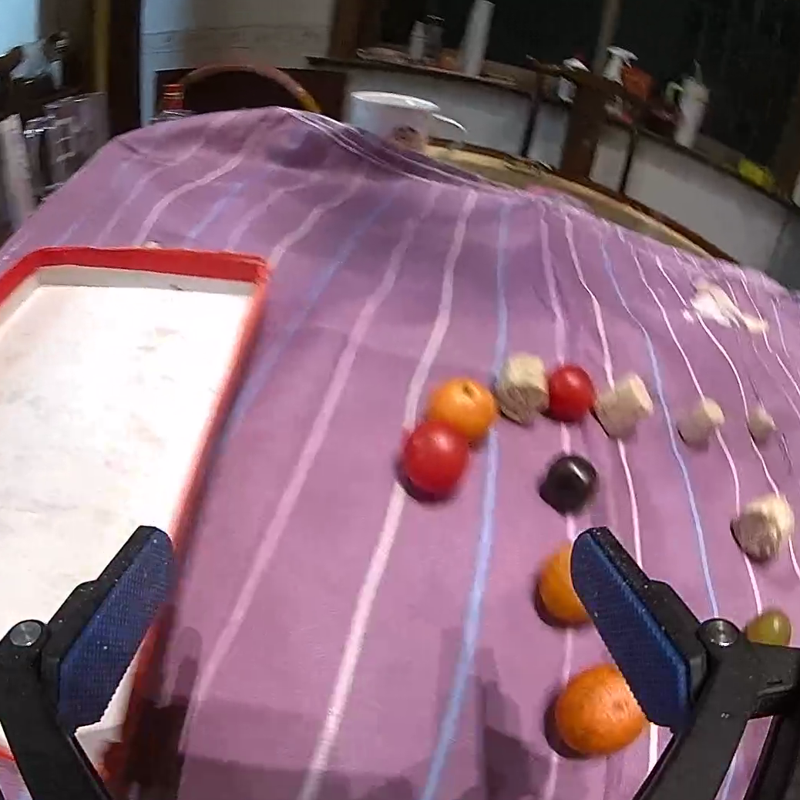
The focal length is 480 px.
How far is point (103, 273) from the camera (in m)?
0.298
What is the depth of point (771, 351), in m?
0.384
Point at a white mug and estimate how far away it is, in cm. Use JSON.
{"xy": [403, 119], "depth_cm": 47.6}
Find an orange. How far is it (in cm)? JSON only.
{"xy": [600, 717], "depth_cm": 11.8}
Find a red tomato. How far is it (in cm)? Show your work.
Location: (433, 453)
Edges: (415, 487), (452, 428)
Size in the image = sqrt((452 - 415)^2 + (487 - 428)^2) = 70 px
Actual size ≈ 3.1 cm
Depth = focal length * actual size / size in the image = 480 * 3.1 / 70 = 21.3 cm
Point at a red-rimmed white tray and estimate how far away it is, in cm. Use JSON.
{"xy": [56, 421], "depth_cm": 21.1}
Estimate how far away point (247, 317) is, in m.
0.243
